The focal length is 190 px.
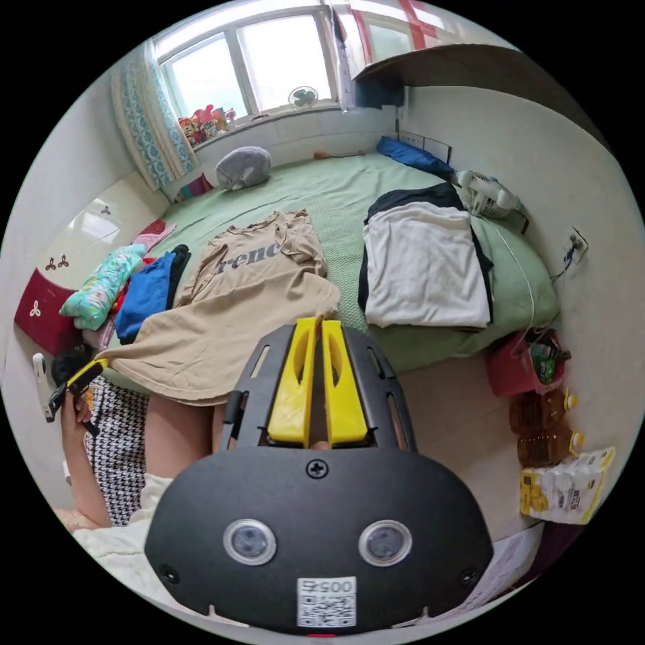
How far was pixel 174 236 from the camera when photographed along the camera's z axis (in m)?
0.859

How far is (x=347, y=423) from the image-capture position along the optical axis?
6.4 centimetres

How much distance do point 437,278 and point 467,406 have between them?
0.710 meters

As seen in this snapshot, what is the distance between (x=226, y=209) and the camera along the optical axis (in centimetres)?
86.3

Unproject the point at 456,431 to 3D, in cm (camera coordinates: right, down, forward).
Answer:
(57.3, 45.5, 61.4)

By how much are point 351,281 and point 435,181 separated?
89.1cm

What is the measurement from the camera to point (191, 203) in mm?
1161

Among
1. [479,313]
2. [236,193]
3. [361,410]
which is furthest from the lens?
[236,193]

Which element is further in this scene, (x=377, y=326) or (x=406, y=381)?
(x=406, y=381)

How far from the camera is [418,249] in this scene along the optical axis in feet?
1.131

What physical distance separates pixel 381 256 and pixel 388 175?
812mm

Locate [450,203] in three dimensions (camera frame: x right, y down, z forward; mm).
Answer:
(329, -320, 361)

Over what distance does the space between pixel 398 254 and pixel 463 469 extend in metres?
0.898

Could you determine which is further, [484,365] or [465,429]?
[484,365]

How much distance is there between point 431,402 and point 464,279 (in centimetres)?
60.8

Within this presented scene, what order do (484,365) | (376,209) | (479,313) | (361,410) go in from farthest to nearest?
(484,365)
(376,209)
(479,313)
(361,410)

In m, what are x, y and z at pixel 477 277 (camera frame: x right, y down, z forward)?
(0.316, -0.099, 0.303)

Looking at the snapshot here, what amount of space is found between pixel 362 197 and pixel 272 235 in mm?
392

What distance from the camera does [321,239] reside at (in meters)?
0.521

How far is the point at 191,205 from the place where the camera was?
112.8 cm

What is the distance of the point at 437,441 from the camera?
0.614 metres

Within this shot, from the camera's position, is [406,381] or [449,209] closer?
[449,209]

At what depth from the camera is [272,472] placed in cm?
4.3
